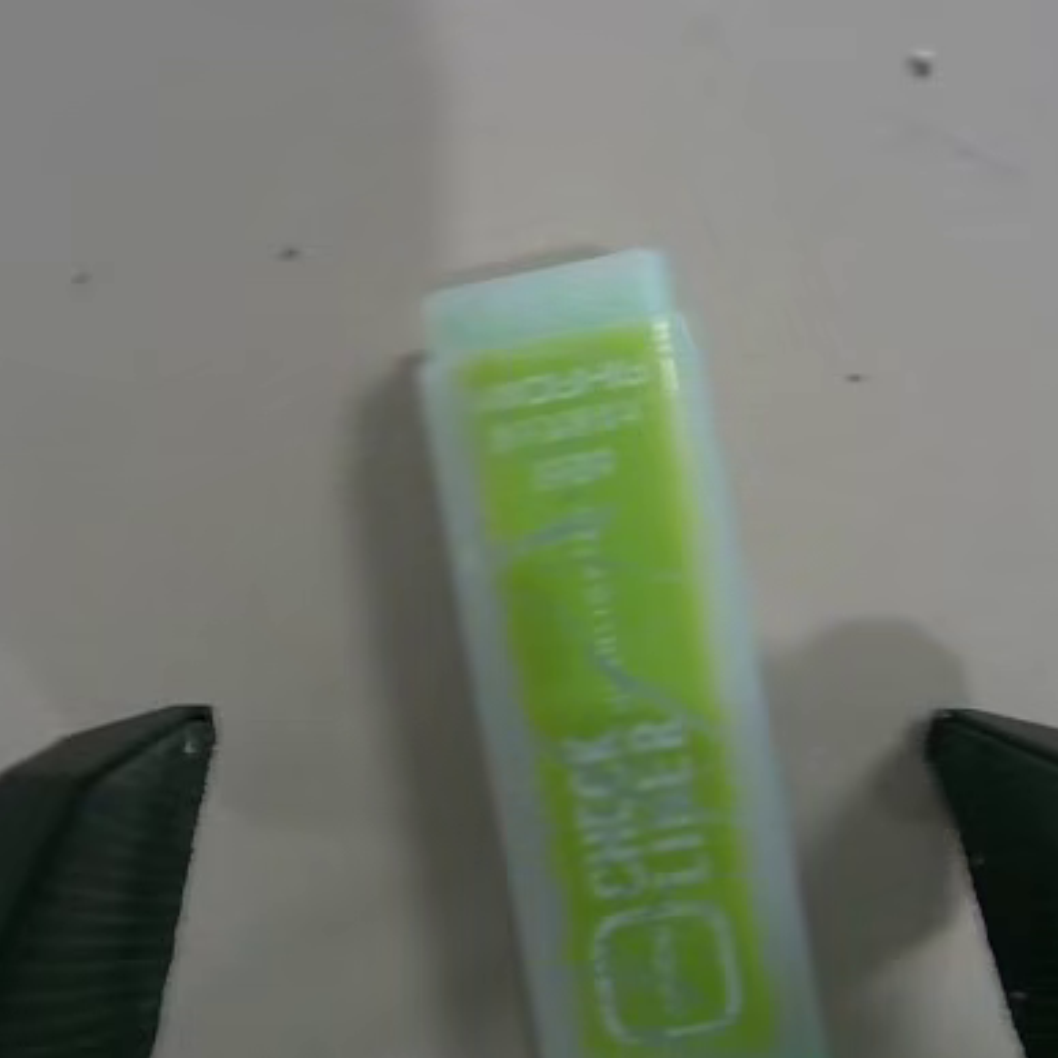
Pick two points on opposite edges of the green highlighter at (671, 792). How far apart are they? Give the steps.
True span ≈ 2.4 cm
Edges: (503, 822), (779, 773)
Span in pixels = sqrt((779 - 503)^2 + (822 - 773)^2) = 280 px
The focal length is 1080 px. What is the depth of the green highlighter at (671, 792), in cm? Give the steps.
Distance from the camera = focal length * true span / span in pixels = 1080 * 2.4 / 280 = 9.3 cm
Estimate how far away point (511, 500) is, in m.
0.090
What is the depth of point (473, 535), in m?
0.091
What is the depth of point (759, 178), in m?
0.107
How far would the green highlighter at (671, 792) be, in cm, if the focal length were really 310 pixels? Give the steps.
Distance from the camera = focal length * true span / span in pixels = 310 * 2.4 / 280 = 2.7 cm
